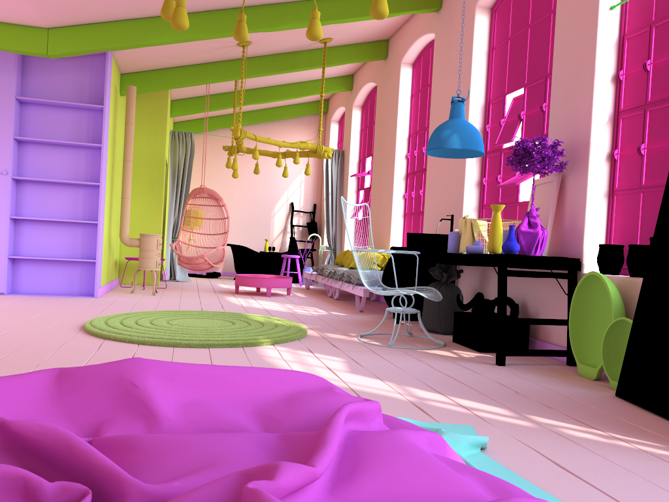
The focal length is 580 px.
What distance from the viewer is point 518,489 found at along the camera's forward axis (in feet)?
4.22

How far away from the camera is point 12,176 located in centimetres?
688

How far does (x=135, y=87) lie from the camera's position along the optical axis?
7.86m

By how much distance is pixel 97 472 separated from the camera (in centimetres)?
91

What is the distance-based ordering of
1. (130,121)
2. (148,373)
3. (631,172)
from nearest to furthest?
(148,373), (631,172), (130,121)

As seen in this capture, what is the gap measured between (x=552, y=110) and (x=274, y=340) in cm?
300

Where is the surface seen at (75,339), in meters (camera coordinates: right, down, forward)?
(-1.92, 0.61, 4.29)

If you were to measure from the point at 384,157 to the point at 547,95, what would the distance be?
13.0ft

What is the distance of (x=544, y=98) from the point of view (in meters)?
5.36

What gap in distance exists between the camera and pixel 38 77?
7075mm

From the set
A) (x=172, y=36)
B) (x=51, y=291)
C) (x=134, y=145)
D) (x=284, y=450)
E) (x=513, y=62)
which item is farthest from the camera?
(x=134, y=145)

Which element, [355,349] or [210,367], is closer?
[210,367]

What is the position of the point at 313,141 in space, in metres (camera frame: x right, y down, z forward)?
(-0.48, -2.65, 13.23)

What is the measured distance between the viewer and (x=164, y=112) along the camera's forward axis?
9315 millimetres

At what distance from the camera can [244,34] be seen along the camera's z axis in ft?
12.1

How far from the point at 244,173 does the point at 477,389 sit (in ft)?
33.5

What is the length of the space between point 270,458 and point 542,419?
6.99 feet

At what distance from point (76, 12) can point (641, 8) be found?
5.19 m

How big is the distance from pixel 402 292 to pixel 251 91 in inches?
278

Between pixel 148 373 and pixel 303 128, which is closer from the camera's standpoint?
pixel 148 373

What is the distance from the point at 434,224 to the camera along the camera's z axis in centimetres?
712

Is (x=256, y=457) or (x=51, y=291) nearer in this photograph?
(x=256, y=457)

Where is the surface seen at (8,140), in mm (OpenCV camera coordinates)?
(-3823, -1376, 6787)
